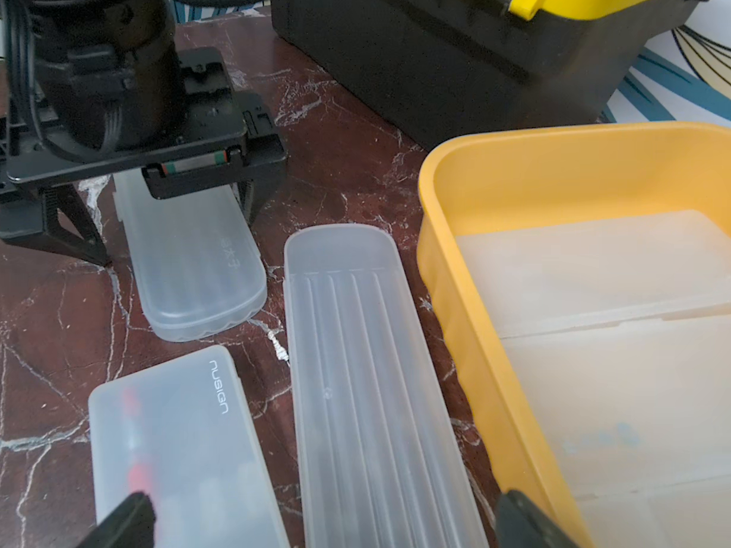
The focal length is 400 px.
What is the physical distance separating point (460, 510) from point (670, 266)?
205 millimetres

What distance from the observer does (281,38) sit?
0.465 meters

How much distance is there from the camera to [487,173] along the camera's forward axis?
26.4cm

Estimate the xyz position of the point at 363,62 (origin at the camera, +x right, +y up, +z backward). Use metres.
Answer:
(-0.004, 0.179, -0.369)

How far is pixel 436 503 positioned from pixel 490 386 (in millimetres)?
55

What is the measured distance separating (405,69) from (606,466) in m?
0.286

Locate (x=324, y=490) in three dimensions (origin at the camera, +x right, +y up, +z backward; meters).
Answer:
(-0.019, -0.090, -0.176)

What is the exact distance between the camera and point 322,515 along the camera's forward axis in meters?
0.169

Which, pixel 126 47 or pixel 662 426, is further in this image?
pixel 662 426

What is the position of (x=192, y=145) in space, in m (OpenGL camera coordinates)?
(-0.080, 0.054, -0.176)

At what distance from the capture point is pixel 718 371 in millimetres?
233

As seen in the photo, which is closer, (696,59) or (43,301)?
(43,301)

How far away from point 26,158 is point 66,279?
0.339ft

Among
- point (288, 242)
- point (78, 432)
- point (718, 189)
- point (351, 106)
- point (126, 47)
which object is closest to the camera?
point (126, 47)

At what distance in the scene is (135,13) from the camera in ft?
0.443

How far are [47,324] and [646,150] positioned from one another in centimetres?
39.8

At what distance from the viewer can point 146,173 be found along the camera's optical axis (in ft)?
0.583

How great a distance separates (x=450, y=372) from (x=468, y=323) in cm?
6.3

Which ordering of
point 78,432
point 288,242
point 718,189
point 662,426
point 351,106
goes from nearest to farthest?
point 78,432 → point 662,426 → point 288,242 → point 718,189 → point 351,106

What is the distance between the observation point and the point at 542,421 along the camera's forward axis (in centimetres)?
19.9

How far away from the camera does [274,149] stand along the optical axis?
0.211 m

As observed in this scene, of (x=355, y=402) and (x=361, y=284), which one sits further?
(x=361, y=284)

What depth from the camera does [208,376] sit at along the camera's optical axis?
18.8 centimetres
